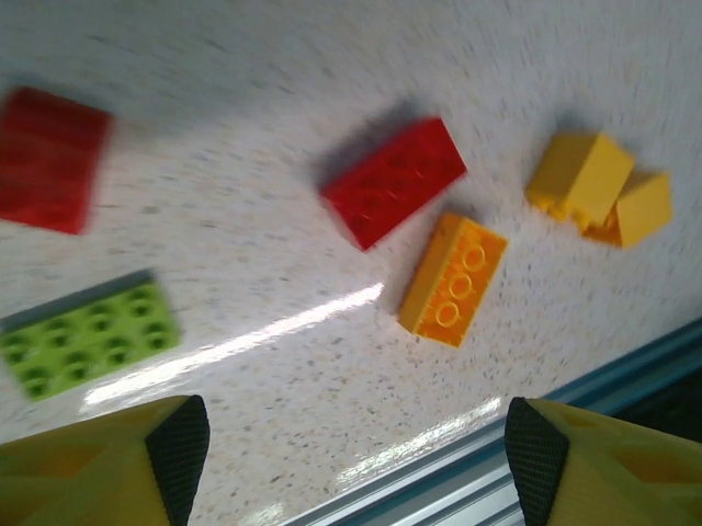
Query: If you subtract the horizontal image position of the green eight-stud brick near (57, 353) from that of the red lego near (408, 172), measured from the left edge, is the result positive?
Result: Yes
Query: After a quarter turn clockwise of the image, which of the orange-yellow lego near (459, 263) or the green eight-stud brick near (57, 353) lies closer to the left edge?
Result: The green eight-stud brick
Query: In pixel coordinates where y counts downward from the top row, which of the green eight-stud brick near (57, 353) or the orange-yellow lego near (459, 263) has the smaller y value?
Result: The orange-yellow lego
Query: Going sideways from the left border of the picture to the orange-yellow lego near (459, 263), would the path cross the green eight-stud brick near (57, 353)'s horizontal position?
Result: Yes
